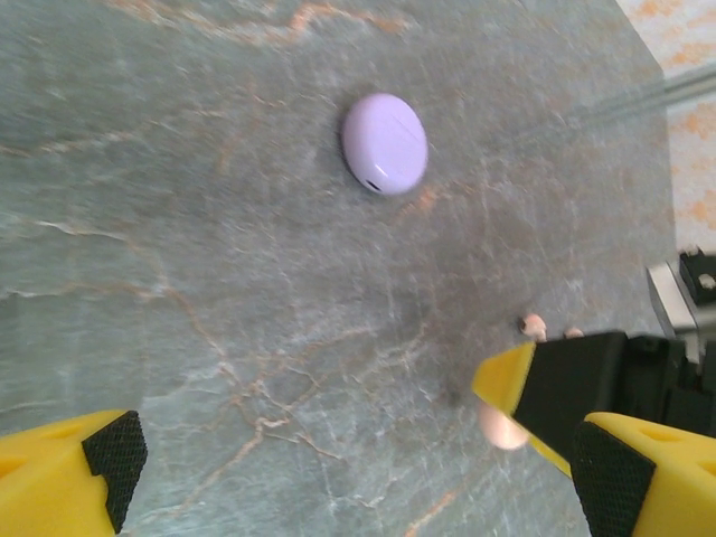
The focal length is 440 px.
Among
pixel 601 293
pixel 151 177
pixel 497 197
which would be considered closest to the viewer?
pixel 151 177

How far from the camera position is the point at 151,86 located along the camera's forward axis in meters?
0.157

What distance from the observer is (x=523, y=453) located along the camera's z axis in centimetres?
30.0

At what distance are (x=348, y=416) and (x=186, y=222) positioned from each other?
0.112 m

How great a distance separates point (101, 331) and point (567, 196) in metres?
0.377

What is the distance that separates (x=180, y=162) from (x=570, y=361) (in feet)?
0.575

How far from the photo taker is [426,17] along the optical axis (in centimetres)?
27.2

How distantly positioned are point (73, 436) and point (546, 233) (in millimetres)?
350

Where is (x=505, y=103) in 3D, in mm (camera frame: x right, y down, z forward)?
(114, -124, 328)

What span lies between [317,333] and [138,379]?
75 millimetres

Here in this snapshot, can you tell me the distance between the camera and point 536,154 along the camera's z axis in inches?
13.95

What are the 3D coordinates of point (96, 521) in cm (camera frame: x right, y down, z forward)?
(-4.6, 4.5, 7.9)

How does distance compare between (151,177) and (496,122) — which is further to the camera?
(496,122)

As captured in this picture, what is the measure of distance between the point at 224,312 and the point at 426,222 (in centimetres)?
13.3

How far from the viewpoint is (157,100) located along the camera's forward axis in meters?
0.158

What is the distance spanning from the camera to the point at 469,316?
273mm

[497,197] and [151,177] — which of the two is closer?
[151,177]

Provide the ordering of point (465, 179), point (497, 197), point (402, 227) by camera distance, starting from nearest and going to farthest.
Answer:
1. point (402, 227)
2. point (465, 179)
3. point (497, 197)

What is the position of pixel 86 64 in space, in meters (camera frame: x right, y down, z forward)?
(-0.087, -0.067, 0.143)

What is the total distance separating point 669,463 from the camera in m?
0.064

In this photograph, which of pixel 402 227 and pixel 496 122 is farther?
pixel 496 122

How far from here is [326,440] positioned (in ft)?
0.633

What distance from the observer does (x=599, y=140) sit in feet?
1.485
